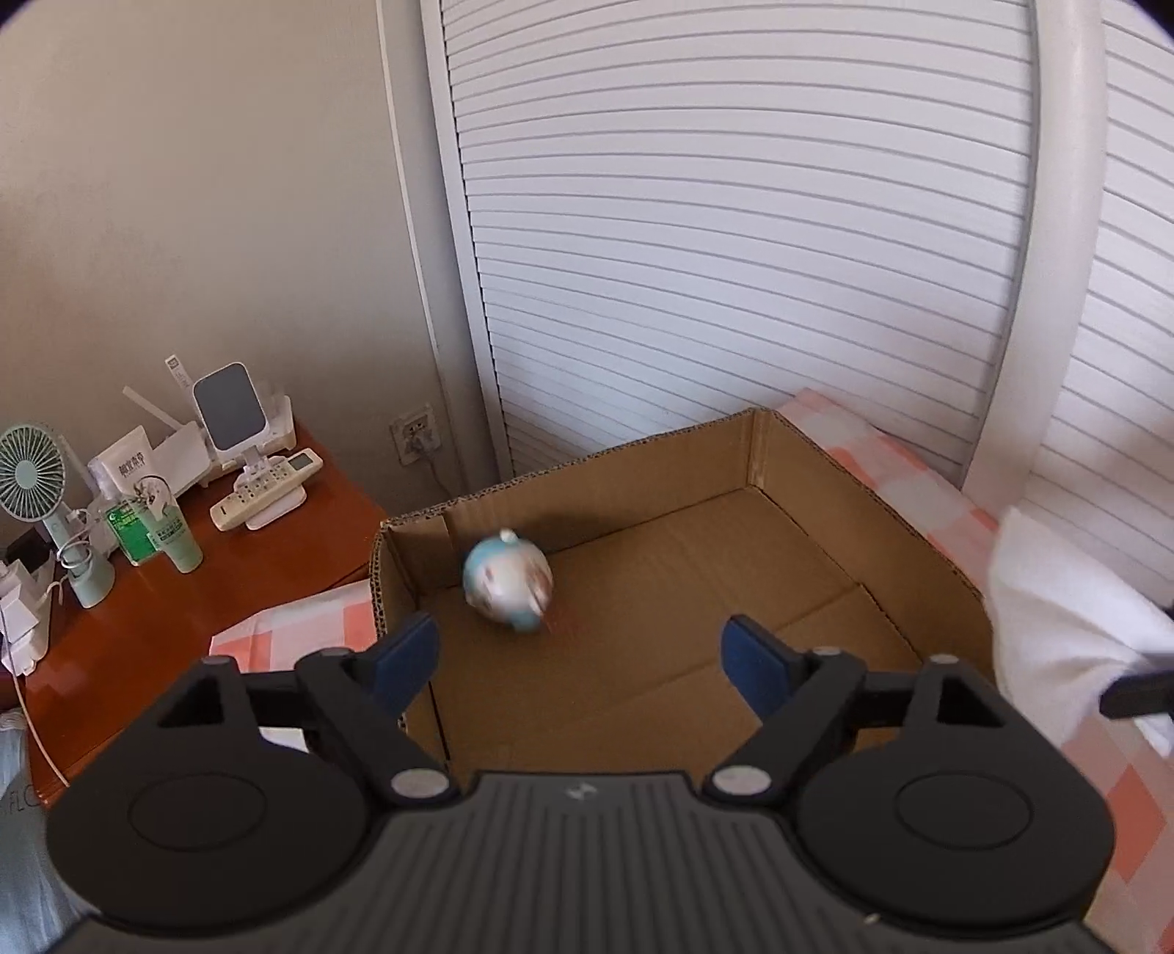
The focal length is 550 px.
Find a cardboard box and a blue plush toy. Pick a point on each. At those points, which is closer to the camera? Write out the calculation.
Cardboard box: pixel (670, 534), depth ~ 33.9 cm
Blue plush toy: pixel (507, 571), depth ~ 27.1 cm
Comparison: 27.1 < 33.9
Closer to the camera: blue plush toy
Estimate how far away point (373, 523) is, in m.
0.481
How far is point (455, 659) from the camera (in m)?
0.277
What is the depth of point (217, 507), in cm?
47.2
